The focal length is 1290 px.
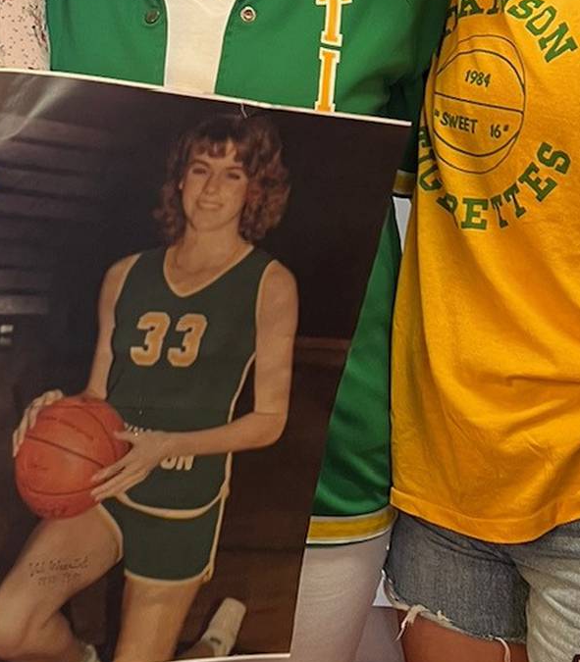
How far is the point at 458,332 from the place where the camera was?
1.12m

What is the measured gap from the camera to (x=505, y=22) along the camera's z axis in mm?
1073

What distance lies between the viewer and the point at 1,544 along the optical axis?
3.28 feet

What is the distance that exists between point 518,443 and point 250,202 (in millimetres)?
307

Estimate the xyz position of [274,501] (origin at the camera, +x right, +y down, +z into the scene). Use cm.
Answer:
(-1, 15, 111)

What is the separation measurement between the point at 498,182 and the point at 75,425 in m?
0.40

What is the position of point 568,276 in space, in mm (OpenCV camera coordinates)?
(226, -45, 1055)

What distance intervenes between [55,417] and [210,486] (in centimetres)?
16

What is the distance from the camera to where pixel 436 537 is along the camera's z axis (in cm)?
117

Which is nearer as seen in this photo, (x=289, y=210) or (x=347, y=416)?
(x=289, y=210)

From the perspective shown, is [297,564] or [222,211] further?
[297,564]

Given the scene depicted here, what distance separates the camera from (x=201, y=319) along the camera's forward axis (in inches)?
39.3

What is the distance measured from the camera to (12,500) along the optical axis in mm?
985

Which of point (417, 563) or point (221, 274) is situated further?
point (417, 563)

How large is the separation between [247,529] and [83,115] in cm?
41

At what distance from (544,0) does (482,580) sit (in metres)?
0.50

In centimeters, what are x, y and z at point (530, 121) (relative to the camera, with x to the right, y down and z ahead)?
(19, -17, 105)

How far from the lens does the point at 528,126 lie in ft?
3.45

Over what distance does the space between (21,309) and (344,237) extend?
26 centimetres

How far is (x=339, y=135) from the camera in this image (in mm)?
967

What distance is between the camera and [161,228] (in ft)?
3.12
